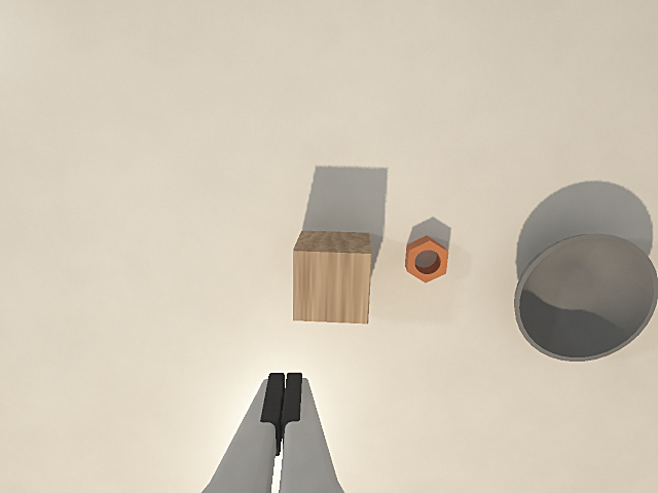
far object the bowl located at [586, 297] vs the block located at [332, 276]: the bowl
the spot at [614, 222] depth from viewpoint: 27.9 cm
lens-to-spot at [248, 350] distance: 31.9 cm
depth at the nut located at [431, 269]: 28.7 cm
